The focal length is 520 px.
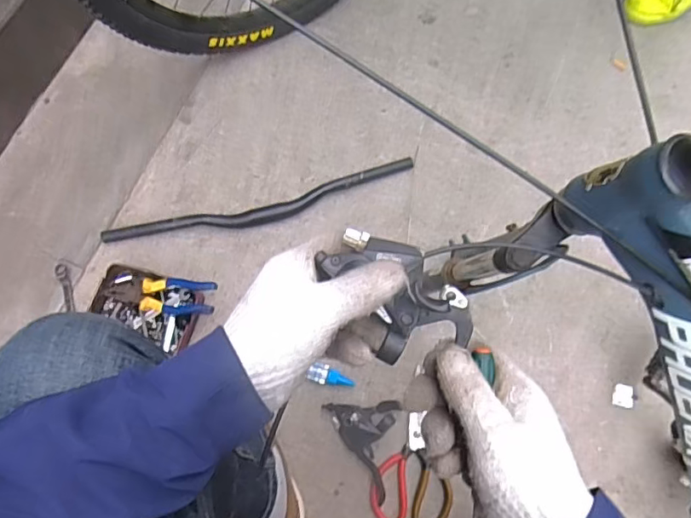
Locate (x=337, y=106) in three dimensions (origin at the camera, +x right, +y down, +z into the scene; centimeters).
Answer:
(-1.4, -28.8, 97.8)

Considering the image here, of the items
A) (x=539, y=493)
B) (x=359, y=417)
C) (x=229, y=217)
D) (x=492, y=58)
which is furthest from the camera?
(x=492, y=58)

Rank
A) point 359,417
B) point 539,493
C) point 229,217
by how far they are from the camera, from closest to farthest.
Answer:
1. point 539,493
2. point 359,417
3. point 229,217

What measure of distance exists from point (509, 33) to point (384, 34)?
0.249 m

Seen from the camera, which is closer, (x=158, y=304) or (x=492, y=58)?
(x=158, y=304)

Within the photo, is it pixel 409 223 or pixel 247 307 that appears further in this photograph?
pixel 409 223

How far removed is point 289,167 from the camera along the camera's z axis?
3.083ft

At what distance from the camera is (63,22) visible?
953 millimetres

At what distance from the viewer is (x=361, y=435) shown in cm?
77.2

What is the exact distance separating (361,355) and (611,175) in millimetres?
247

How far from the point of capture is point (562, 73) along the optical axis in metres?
1.007

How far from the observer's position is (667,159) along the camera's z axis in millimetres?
364

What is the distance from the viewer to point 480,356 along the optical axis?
364mm

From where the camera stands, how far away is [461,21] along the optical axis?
1040 mm

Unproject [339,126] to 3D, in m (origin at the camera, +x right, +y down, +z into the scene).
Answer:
(-0.011, -0.247, 0.968)

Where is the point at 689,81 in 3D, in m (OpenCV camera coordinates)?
(0.671, -0.346, 1.012)

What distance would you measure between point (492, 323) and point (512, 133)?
0.364 m

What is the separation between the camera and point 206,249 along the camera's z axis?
0.893m

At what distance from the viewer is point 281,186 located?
3.055 feet

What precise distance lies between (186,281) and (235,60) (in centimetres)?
44.1

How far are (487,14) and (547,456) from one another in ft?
3.143

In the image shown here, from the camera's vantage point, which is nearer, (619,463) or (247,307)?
(247,307)

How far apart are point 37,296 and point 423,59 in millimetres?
821
